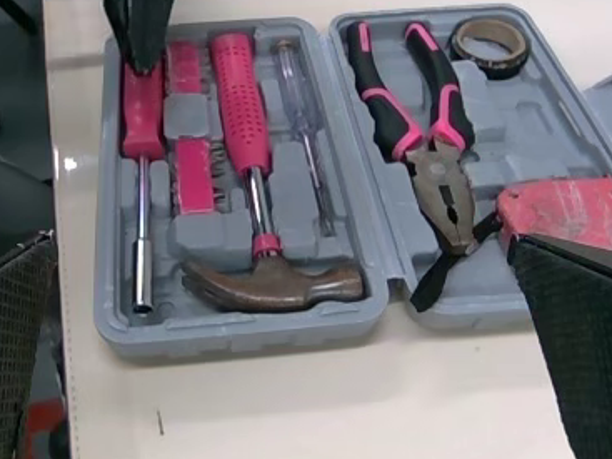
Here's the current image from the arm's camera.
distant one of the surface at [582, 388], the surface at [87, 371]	the surface at [87, 371]
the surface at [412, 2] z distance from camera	42.0 centimetres
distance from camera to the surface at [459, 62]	36.2 centimetres
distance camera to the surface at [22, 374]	8.4 centimetres
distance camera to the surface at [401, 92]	34.8 centimetres
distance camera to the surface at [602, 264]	8.6 centimetres
